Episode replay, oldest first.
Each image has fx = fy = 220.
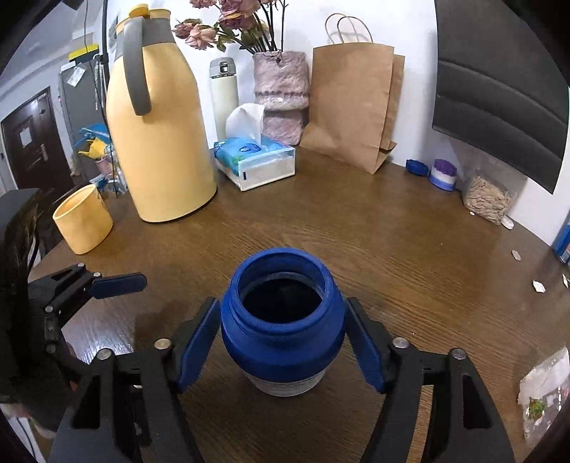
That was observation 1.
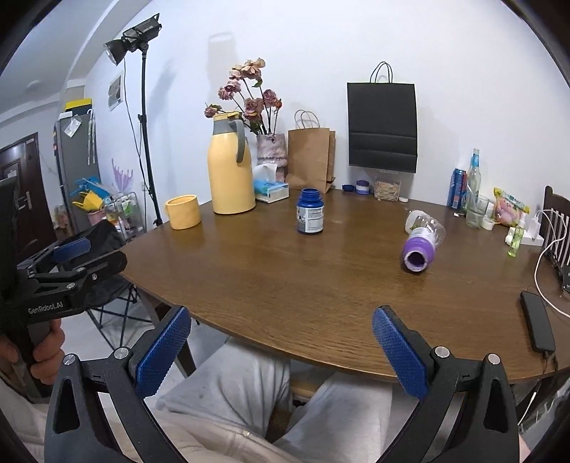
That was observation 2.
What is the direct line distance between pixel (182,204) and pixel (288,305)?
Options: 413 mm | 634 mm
413 mm
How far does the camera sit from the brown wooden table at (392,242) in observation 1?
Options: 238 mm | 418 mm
238 mm
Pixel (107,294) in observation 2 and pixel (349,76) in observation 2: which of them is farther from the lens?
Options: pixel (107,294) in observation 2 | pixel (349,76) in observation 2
pixel (107,294) in observation 2
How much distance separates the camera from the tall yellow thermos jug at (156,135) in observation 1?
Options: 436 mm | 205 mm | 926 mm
205 mm
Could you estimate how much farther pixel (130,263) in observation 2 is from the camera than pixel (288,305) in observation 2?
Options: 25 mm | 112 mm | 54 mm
112 mm
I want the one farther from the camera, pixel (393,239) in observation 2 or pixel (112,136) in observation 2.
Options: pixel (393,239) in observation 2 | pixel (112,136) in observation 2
pixel (112,136) in observation 2
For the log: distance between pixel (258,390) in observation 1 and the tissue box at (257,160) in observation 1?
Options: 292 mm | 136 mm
292 mm
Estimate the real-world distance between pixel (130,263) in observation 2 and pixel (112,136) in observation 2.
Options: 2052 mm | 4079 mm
2052 mm
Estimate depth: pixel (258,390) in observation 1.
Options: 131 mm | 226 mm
131 mm
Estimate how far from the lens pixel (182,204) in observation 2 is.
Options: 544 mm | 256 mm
544 mm
